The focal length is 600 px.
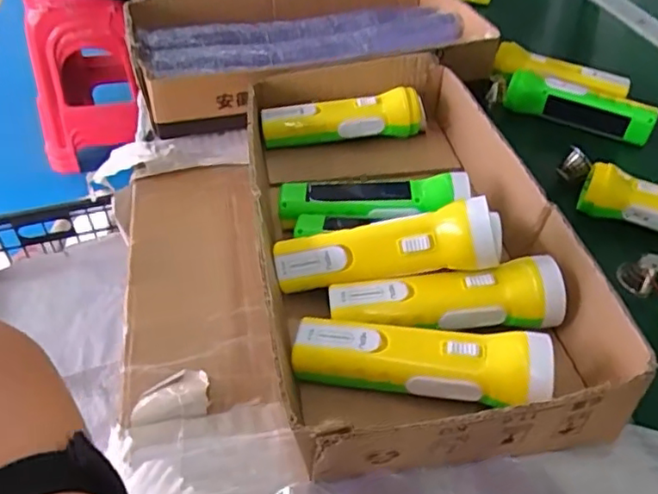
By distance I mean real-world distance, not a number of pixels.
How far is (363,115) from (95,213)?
0.664m

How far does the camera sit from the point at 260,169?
56.7 centimetres

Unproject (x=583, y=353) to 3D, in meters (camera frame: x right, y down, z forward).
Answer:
(0.178, 0.074, 0.427)

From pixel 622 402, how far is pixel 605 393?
0.081ft

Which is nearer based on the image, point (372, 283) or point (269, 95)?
point (372, 283)

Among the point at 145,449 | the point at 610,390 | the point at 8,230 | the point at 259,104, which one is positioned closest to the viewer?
the point at 610,390

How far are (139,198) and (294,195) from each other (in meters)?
0.170

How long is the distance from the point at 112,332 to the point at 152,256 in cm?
50.9

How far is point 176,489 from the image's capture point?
353 mm

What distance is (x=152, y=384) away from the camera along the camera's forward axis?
0.425 metres

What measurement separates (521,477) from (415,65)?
0.415 m

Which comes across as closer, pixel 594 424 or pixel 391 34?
pixel 594 424

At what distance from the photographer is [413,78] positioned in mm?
637

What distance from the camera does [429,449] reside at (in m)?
0.351

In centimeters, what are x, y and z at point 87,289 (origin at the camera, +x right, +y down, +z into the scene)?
(-43.7, 7.6, 108.8)

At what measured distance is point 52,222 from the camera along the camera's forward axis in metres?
1.080

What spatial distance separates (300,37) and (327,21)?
0.061 meters

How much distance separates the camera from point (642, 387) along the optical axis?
13.96 inches

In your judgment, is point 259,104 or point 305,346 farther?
point 259,104

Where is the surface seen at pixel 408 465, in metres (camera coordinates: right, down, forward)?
(0.048, 0.133, 0.370)

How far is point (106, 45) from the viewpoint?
1.610 m

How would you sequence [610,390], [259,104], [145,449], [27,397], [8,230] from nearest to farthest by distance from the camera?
[27,397] → [610,390] → [145,449] → [259,104] → [8,230]

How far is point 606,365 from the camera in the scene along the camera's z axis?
0.401 meters
